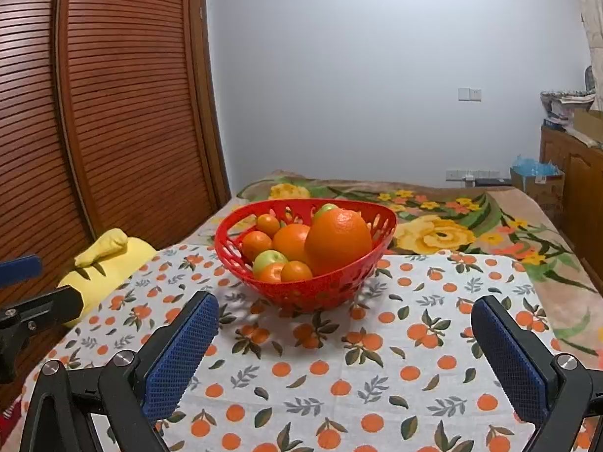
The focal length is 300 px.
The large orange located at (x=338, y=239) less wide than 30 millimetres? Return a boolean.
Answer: false
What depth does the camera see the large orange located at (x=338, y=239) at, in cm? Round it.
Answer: 32 centimetres
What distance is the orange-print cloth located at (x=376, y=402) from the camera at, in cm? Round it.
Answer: 25 centimetres
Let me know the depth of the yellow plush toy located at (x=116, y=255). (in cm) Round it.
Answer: 68 centimetres
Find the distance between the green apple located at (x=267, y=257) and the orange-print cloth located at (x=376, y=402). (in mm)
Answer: 226 millimetres
